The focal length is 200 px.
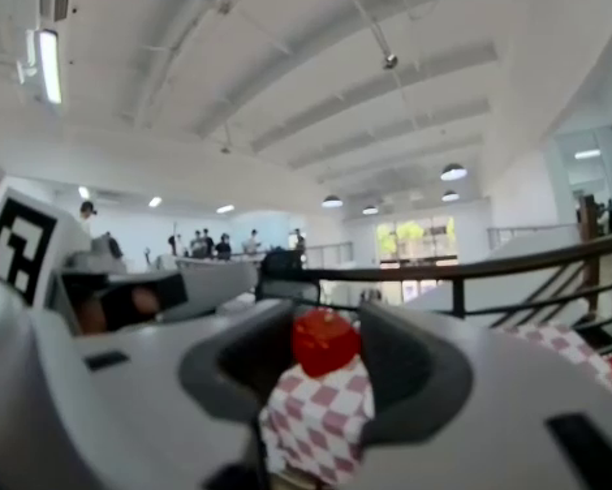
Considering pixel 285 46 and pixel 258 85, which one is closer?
pixel 285 46

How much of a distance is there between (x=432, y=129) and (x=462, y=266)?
4343 mm

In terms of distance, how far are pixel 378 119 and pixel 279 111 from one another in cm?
216.1

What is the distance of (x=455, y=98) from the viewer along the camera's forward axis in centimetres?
247.9

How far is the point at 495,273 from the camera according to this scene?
0.634 m

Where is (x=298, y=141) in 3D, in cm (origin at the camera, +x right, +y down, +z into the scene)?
(-21.2, -255.4, 441.0)

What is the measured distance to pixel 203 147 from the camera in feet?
12.695

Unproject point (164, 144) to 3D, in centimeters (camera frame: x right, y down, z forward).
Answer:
(-313.5, -203.6, 341.9)

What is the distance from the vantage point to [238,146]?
4.465m

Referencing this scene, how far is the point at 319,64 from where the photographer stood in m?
2.130

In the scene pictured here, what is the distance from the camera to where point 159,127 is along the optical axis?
3.107 m

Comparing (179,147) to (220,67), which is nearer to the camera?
(220,67)

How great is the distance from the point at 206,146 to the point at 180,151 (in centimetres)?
60.4

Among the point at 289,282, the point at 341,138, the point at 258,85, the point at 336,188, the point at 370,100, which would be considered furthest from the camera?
the point at 336,188

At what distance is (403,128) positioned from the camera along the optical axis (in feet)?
11.828

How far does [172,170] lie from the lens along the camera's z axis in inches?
143.58

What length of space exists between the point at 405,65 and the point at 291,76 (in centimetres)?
183.3

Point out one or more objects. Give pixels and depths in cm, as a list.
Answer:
- strawberry [326,342]: 10.3 cm
